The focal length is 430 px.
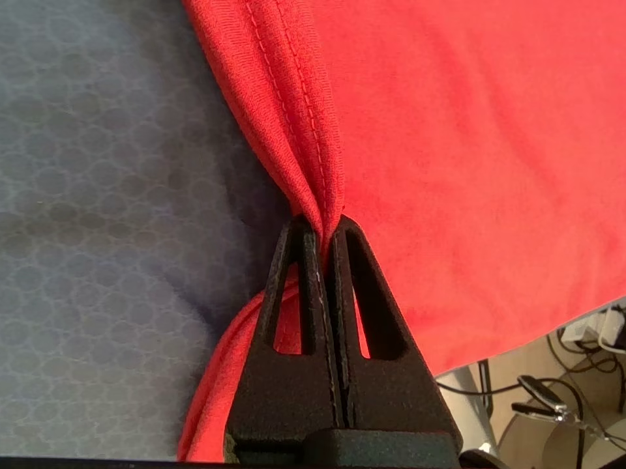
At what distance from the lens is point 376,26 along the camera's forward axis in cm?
14.8

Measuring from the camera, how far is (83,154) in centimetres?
10.7

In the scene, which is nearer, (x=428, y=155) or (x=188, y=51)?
(x=188, y=51)

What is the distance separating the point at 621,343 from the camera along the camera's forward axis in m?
1.22

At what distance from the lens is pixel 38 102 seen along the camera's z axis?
0.10 metres

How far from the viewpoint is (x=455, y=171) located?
0.584ft

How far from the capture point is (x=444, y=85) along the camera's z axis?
0.551ft

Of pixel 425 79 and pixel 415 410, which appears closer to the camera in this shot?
pixel 415 410

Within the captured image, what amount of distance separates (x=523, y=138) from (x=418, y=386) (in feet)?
0.50

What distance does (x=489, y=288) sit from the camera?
20.5 centimetres

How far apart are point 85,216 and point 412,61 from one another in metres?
0.12

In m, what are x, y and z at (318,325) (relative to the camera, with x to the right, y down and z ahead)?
(0.001, 0.020, 0.092)

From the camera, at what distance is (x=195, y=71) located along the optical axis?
4.64 inches

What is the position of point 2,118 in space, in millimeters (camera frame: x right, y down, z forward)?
(-75, -28, 97)

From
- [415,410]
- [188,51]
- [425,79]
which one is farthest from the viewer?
[425,79]

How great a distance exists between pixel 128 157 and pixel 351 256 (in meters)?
0.07

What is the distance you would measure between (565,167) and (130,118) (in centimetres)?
19.8

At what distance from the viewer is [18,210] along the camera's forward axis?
0.336 feet

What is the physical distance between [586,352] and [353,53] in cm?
134.3

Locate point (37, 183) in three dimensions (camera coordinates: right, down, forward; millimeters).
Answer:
(-70, -13, 103)

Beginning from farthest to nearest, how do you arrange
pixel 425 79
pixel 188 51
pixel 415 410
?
1. pixel 425 79
2. pixel 188 51
3. pixel 415 410

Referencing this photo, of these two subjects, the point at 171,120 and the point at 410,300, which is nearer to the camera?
the point at 171,120

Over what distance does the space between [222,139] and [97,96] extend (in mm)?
35
